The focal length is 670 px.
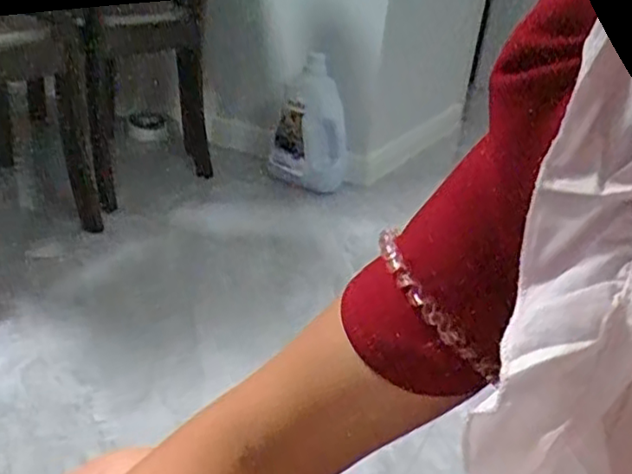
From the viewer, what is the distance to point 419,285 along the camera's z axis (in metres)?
0.26

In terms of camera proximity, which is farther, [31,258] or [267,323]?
[267,323]

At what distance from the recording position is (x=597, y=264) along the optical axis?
0.19 m

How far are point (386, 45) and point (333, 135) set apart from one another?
30.2 cm

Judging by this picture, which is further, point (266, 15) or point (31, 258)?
point (266, 15)

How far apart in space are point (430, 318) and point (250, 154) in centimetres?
149.1

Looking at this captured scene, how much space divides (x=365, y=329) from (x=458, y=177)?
0.07m

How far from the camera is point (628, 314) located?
18.4 centimetres

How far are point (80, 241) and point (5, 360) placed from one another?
0.27 meters

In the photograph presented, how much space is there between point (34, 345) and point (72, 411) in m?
0.18

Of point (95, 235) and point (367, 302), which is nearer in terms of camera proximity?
point (367, 302)

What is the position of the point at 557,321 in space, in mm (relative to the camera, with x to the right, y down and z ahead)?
(67, 23, 185)

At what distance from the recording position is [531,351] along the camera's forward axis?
0.18m

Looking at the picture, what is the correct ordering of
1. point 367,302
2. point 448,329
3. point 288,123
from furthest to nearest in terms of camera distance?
point 288,123 > point 367,302 > point 448,329

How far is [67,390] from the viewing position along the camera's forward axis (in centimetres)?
97.6

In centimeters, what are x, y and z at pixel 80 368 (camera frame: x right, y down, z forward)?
(-37.5, 20.9, 107.2)

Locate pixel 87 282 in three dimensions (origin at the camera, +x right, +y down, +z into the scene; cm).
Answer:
(-43.3, 8.6, 127.4)

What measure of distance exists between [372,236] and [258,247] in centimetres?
41.6

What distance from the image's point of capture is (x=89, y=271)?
4.107 feet

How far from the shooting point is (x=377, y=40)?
1803 millimetres

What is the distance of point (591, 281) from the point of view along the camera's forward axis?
0.19 m

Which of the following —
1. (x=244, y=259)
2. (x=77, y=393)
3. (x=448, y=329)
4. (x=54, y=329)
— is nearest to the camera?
(x=448, y=329)

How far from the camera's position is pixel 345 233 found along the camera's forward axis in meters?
1.74
